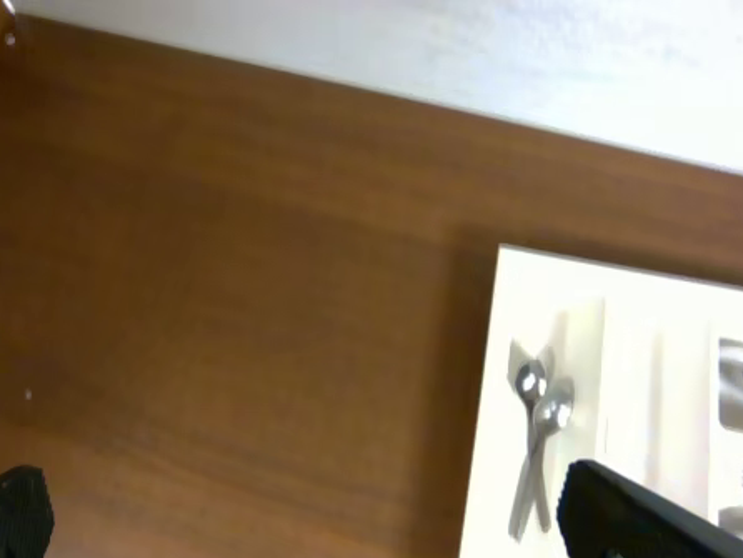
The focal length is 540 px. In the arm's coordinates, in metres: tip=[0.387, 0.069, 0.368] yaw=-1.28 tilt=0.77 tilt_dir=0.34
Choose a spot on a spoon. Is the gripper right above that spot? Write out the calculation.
Spoon: pixel (553, 407)
Going straight down, the gripper lands at: (325, 479)
Gap right in the picture ≈ 0.192 m
Gap up in the picture ≈ 0.060 m
Picture right, in the arm's axes = (cos(yaw), sin(yaw)) = (cos(-1.28), sin(-1.28)) = (0.287, -0.958)
Picture up, in the arm's axes = (-sin(yaw), cos(yaw)) = (0.958, 0.287)
Move = gap right × picture right + gap up × picture up = 0.192 × (0.287, -0.958) + 0.060 × (0.958, 0.287) = (0.113, -0.167) m
New position = tip + move = (0.387, 0.069) + (0.113, -0.167) = (0.500, -0.098) m
Distance to move = √(0.113² + (-0.167)²) = 0.202 m
Lined up (within 0.02 m)? 0.202 ≥ 0.02, so no
